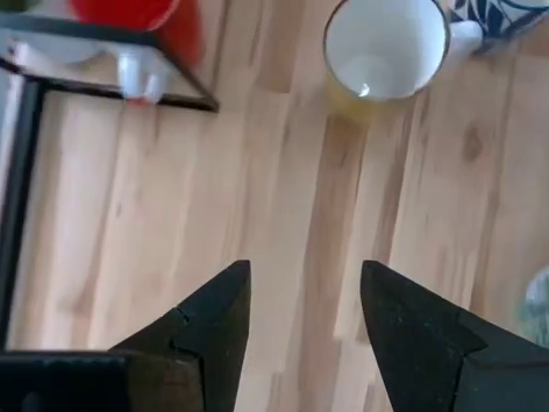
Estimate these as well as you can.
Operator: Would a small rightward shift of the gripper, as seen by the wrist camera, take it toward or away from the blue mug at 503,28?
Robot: toward
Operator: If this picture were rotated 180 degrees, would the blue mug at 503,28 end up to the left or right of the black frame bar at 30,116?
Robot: left
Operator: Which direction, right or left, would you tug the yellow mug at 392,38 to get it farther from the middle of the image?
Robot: right
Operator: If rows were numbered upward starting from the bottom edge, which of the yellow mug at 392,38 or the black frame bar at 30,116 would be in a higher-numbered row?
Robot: the yellow mug
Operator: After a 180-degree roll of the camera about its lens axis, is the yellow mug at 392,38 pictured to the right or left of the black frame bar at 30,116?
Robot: left
